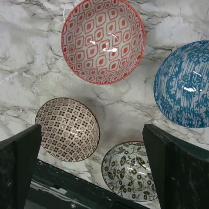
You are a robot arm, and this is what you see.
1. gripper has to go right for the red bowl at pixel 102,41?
yes
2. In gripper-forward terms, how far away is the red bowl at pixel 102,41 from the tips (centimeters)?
18.0cm
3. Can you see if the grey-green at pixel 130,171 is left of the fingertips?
no
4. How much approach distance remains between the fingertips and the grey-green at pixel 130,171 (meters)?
0.031m
